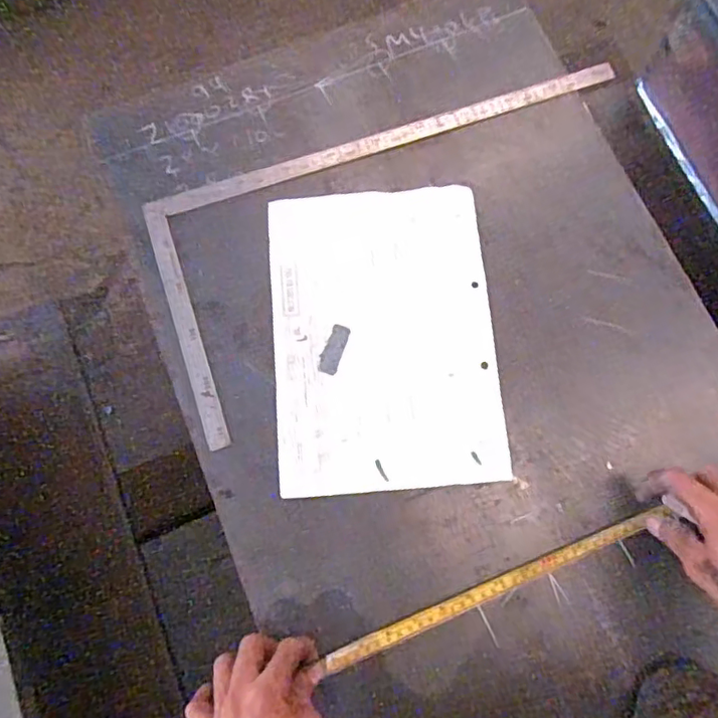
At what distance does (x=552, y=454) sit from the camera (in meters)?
0.523

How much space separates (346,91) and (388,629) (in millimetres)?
527

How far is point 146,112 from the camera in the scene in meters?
0.596

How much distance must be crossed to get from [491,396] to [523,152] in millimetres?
263

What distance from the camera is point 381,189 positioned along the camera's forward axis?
1.945 ft

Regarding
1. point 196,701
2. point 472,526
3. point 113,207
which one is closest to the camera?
point 196,701

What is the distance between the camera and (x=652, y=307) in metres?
0.544

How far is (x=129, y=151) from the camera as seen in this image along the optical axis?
0.583m

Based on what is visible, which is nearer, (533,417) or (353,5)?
(533,417)

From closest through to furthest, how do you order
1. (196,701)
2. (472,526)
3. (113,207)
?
(196,701)
(472,526)
(113,207)

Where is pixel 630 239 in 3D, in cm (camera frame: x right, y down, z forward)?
(26.6, -11.7, 56.1)

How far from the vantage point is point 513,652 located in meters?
0.479

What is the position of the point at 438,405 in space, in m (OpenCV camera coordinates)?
(0.074, 0.043, 0.528)

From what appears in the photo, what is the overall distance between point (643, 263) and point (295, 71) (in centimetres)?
40.7

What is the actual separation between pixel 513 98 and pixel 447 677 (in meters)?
0.559

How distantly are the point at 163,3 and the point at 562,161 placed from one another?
17.48 inches

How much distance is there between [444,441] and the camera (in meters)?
0.520

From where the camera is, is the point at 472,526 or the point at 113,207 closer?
the point at 472,526

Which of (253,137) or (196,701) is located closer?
(196,701)

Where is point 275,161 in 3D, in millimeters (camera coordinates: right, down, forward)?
(-87, -205, 593)

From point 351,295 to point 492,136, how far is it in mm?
229

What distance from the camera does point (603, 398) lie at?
1.759ft

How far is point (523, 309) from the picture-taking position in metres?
0.548
